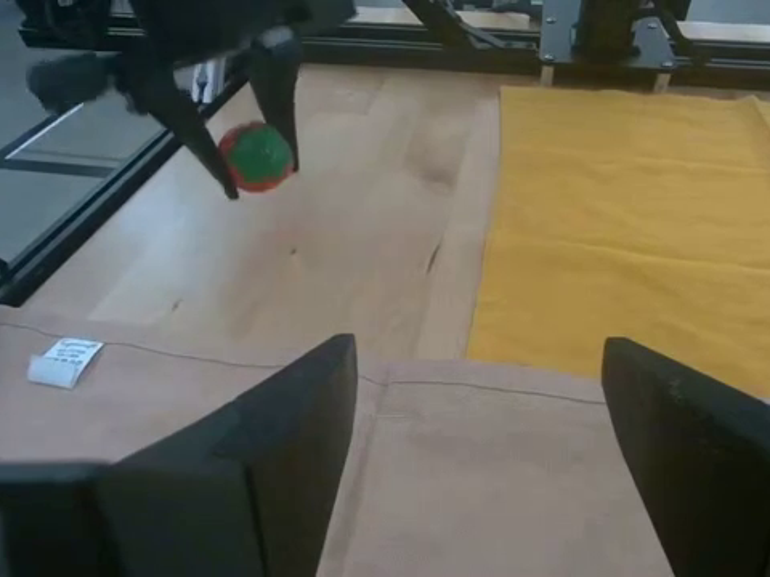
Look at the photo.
From where the picture was taken, the small white label seen at (56, 367) is about 0.260 meters away.
To grasp the small white label seen at (56, 367), the jaws have to slide left.
